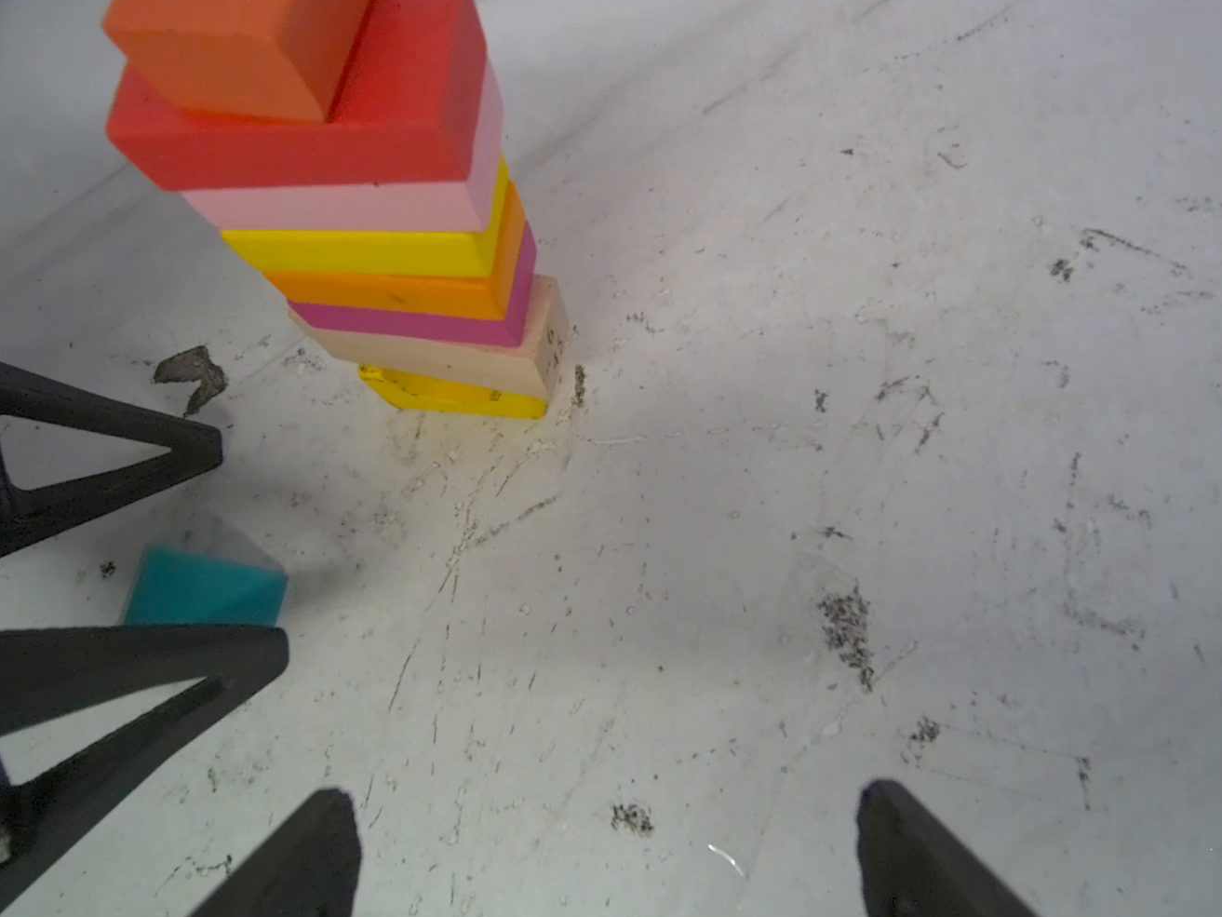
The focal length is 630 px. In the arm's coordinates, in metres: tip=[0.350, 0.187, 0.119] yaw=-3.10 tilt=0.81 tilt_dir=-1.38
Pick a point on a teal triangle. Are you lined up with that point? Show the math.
Teal triangle: pixel (206, 584)
Where the gripper would land if lowered vertically: (645, 753)
Gap right in the image ≈ -0.149 m
Gap up in the image ≈ 0.050 m
Image right, in the arm's axes = (cos(yaw), sin(yaw)) = (cos(-3.10), sin(-3.10)) = (-0.999, -0.042)
Image up, in the arm's axes = (-sin(yaw), cos(yaw)) = (0.042, -0.999)
Move = gap right × image right + gap up × image up = -0.149 × (-0.999, -0.042) + 0.050 × (0.042, -0.999) = (0.151, -0.044) m
Target = tip + move = (0.350, 0.187) + (0.151, -0.044) = (0.501, 0.143) m
Distance to move = √(0.151² + (-0.044)²) = 0.157 m
Lined up (within 0.02 m)? 0.157 ≥ 0.02, so no
